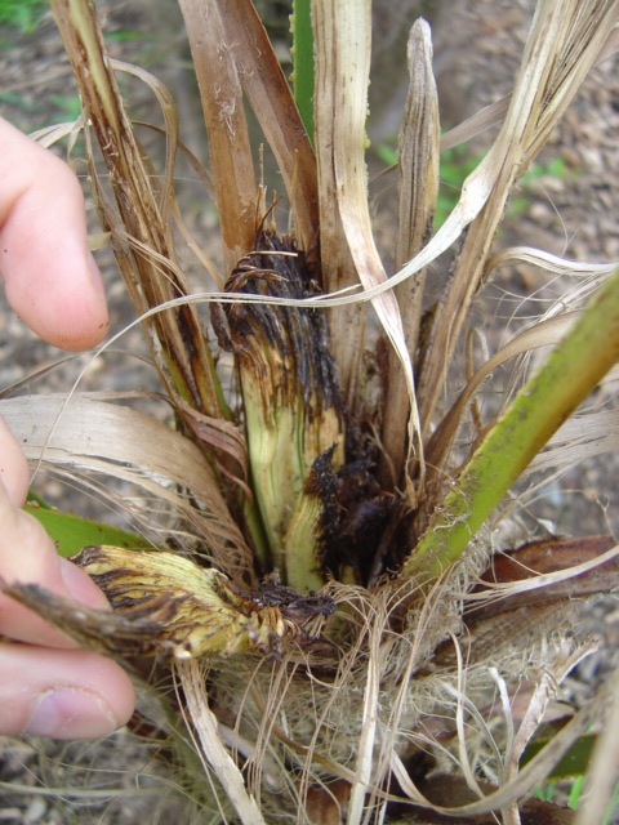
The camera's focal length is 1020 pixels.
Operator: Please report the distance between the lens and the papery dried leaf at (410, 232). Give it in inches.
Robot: Somewhere near 8.0 inches.
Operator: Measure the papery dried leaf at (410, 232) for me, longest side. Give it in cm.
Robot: Somewhere around 9.0 centimetres.
